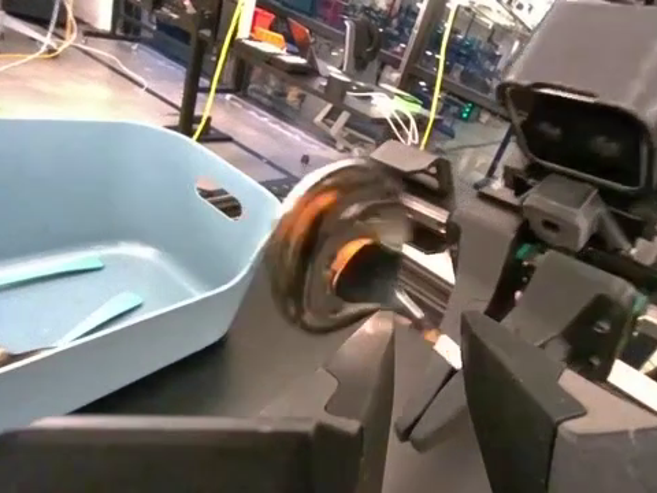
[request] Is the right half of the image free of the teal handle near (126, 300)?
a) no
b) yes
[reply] b
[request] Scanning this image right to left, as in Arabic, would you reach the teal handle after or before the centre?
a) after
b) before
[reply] a
